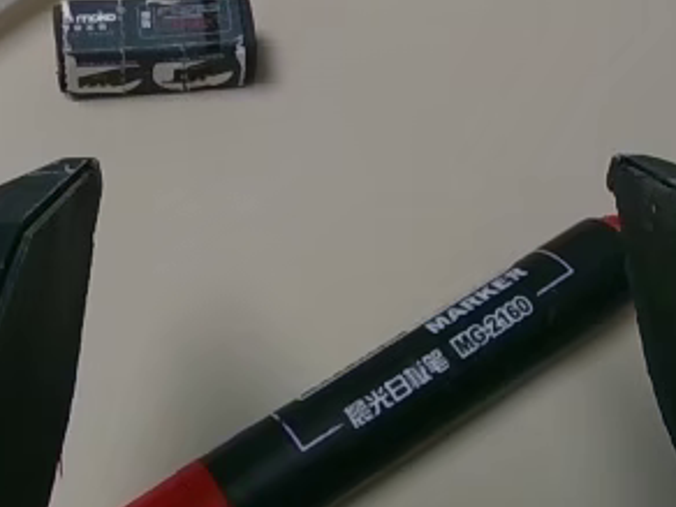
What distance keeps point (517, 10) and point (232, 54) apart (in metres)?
0.074

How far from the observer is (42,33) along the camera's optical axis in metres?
0.198

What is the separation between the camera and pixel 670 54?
21.8 centimetres

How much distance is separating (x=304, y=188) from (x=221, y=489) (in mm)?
65

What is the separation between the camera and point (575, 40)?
0.710 ft

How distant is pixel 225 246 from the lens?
0.182 meters

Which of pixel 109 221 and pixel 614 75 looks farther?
pixel 614 75

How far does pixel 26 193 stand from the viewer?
0.104 m

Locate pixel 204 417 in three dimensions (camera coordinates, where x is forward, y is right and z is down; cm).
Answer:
(16.7, -2.4, 2.9)

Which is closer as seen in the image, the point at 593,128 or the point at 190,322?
the point at 190,322

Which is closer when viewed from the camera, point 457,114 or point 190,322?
point 190,322

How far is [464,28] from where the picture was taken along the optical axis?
21.4 centimetres

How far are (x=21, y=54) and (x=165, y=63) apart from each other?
0.035m

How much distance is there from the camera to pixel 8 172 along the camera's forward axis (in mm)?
182

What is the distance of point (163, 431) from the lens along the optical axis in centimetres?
16.5

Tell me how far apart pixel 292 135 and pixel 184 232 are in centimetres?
3.3

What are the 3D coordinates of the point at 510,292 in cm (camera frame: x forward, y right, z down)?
(17.0, 3.1, 0.7)

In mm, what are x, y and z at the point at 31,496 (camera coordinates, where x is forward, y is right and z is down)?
(95, -32, 25)

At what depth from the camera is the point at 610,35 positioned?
218 millimetres

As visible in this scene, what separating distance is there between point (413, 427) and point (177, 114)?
8.3 cm

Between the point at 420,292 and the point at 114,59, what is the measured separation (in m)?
0.079
